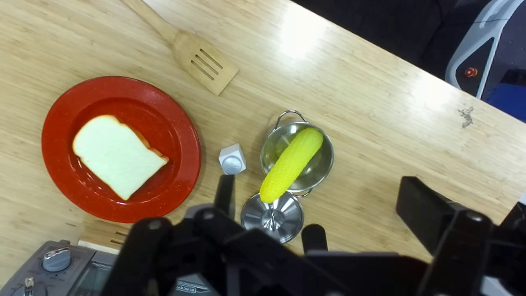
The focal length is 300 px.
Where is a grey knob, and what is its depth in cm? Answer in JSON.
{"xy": [56, 260], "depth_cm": 44.2}
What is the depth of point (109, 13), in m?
0.449
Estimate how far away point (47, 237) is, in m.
0.561
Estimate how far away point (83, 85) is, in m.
0.466
